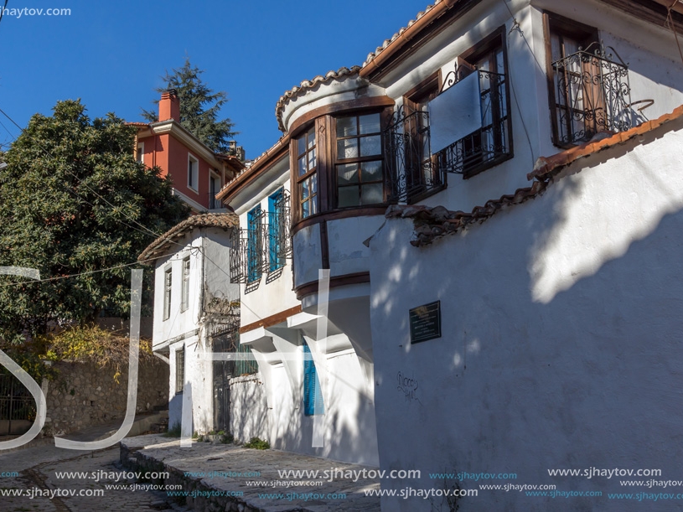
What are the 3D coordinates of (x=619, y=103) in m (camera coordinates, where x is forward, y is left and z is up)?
(8.96, -3.65, 2.00)

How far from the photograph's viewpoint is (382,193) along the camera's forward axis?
404 inches

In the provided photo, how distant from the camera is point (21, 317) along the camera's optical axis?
2352 centimetres

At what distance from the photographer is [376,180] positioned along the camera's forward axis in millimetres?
10305

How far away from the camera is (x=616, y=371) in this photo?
194 inches

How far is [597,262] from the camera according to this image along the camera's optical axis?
204 inches

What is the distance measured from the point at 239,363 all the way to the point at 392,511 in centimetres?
959

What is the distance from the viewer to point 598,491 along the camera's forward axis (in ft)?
16.2

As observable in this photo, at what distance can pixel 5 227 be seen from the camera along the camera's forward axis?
79.4 ft

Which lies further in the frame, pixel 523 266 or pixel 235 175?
pixel 235 175

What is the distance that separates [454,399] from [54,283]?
798 inches

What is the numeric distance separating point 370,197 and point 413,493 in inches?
187

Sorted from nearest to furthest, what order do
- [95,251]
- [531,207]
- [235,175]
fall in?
1. [531,207]
2. [95,251]
3. [235,175]

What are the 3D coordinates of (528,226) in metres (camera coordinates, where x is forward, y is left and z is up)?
(5.84, -1.60, 0.25)

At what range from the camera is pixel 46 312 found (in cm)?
2346

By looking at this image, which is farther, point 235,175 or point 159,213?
point 235,175

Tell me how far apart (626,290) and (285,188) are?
9398 mm

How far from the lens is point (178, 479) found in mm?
11448

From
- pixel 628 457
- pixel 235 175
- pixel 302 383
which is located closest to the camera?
pixel 628 457

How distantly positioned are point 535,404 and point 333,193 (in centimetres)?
557

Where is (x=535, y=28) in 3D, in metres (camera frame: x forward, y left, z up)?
(8.19, -2.33, 2.73)

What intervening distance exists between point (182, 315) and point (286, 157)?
845 centimetres

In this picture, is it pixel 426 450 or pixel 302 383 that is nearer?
pixel 426 450
